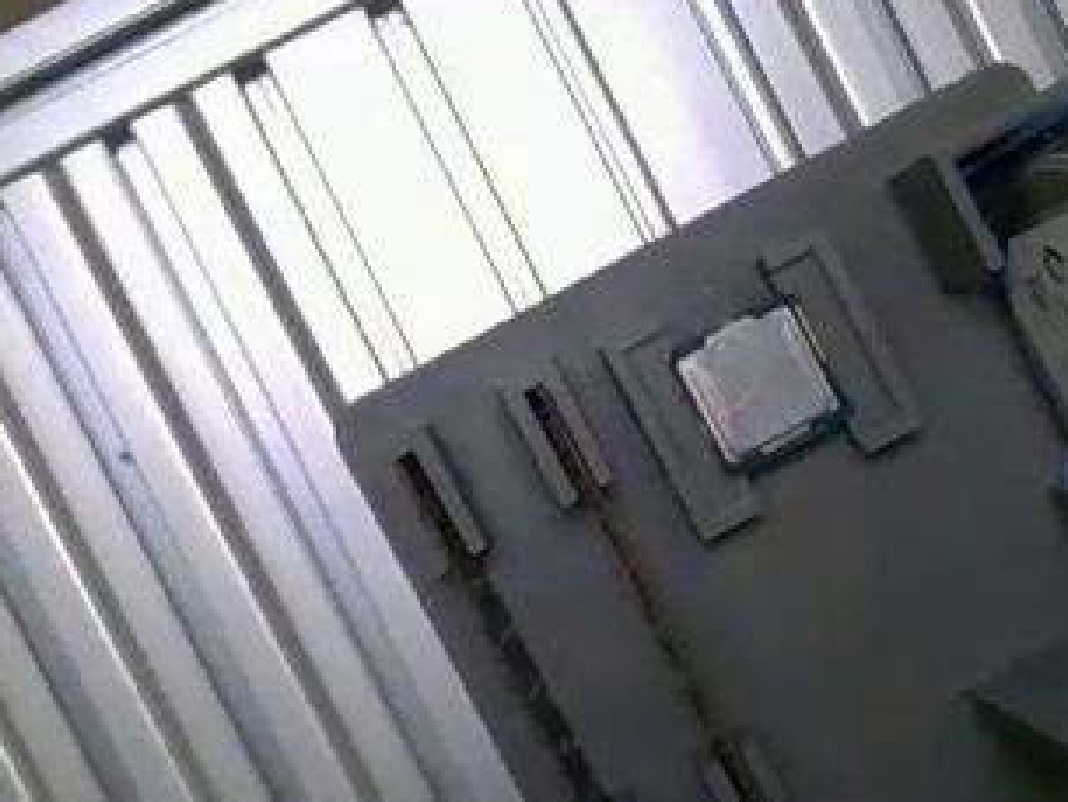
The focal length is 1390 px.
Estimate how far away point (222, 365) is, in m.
0.36
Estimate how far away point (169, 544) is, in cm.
36.7
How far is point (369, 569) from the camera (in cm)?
36.7
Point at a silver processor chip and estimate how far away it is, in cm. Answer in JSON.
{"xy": [758, 383], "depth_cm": 34.9}
